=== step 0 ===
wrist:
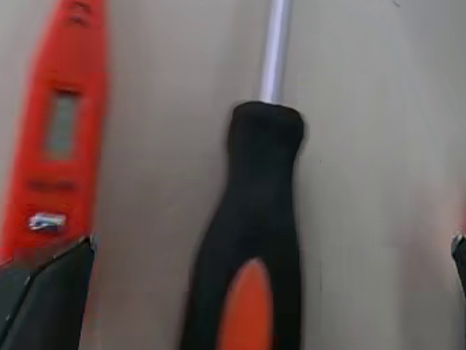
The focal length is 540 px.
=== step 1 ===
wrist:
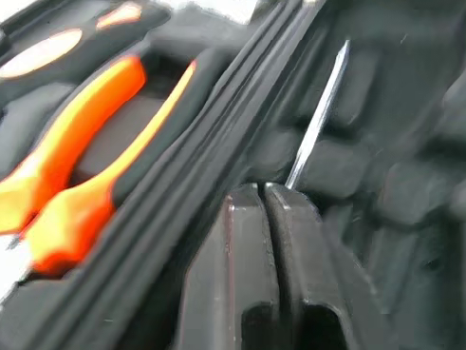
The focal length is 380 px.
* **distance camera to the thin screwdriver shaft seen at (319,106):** 5.5 inches
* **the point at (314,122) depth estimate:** 5.2 inches
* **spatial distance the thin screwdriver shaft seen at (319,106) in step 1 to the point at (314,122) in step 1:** 0.4 inches
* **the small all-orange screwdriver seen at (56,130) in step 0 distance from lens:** 4.6 inches
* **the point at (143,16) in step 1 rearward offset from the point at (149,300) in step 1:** 3.6 inches
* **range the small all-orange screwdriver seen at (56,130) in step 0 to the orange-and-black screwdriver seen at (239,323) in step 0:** 2.2 inches
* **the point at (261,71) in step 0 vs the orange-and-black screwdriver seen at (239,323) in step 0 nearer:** the orange-and-black screwdriver seen at (239,323) in step 0
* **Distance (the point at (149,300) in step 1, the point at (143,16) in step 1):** 5.6 inches
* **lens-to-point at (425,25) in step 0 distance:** 6.7 inches
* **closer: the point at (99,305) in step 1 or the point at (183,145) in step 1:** the point at (99,305) in step 1
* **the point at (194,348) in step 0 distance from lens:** 3.9 inches
